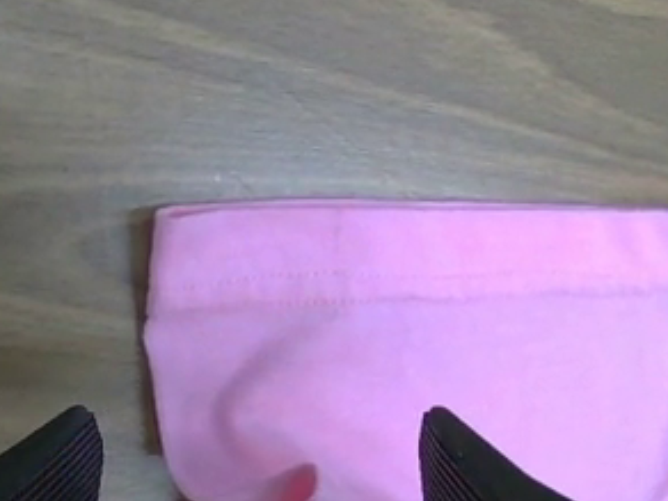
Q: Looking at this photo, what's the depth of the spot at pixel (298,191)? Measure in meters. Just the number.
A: 0.215
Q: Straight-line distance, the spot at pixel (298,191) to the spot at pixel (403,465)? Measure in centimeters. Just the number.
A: 7.8
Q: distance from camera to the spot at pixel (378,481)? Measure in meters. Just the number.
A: 0.230
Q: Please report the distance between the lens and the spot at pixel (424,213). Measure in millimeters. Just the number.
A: 229
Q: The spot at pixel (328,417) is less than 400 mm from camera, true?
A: yes
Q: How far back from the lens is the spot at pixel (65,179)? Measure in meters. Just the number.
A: 0.189
